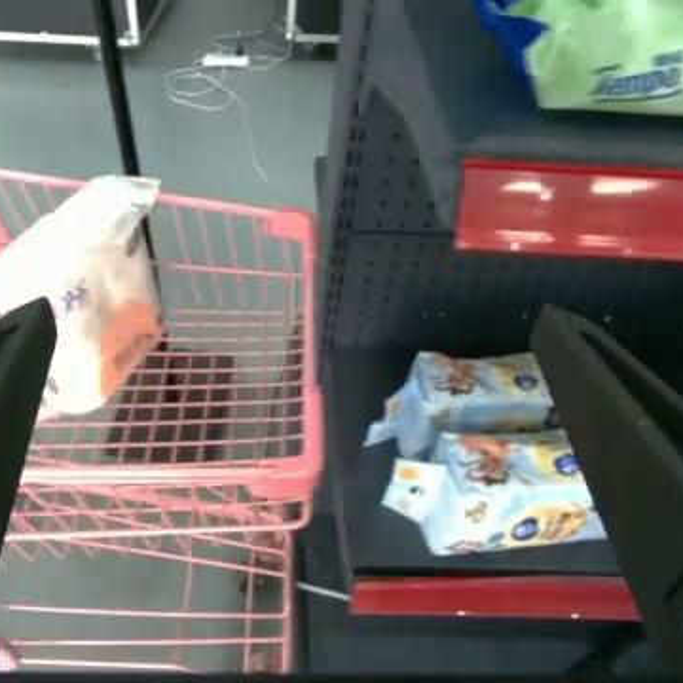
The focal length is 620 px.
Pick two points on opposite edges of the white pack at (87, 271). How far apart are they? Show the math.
True size ≈ 17.2 cm
Edges: (59, 206), (130, 370)
Size in pixels = √((130 - 59)² + (370 - 206)²) = 179 px
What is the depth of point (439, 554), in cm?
58.5
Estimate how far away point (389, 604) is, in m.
0.588
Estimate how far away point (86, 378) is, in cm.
59.2
